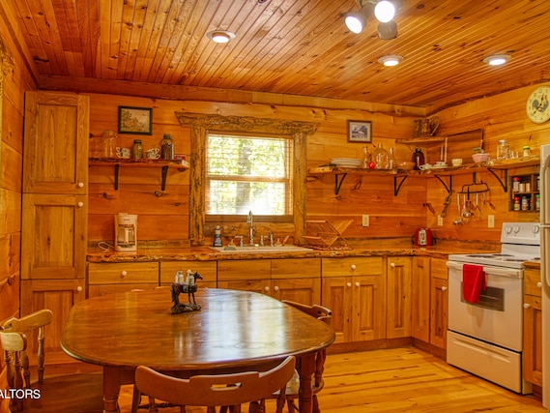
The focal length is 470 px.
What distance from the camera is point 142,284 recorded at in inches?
137

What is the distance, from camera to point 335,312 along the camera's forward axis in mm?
3978

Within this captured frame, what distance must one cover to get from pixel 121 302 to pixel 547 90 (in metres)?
3.50

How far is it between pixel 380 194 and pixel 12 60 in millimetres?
3423

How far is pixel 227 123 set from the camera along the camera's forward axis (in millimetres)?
4252

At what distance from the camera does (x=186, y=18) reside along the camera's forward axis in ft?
9.06

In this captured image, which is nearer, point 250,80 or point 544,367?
point 544,367

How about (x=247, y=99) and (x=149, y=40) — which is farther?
(x=247, y=99)

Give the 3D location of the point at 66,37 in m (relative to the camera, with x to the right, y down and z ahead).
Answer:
(-1.37, -1.11, 3.01)

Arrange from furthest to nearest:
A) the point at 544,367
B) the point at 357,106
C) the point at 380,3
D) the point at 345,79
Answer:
the point at 357,106 > the point at 345,79 > the point at 544,367 > the point at 380,3

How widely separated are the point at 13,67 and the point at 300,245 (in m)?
2.75

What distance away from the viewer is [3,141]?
8.65 feet

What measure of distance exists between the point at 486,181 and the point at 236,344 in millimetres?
3367

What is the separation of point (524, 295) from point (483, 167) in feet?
4.00

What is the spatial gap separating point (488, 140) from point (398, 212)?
3.58 ft

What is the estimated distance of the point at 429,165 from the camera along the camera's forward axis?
14.8ft

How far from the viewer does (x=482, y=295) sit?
11.3 ft

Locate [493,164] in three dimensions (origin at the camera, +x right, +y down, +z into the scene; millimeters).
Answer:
(1764, -336, 3811)

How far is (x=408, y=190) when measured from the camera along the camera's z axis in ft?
16.0

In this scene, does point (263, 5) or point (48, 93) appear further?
point (48, 93)

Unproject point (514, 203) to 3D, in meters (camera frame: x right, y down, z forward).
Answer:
(1.97, -0.02, 3.89)

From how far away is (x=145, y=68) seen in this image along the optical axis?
12.1 feet

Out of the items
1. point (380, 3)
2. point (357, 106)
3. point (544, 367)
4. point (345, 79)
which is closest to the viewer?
point (380, 3)
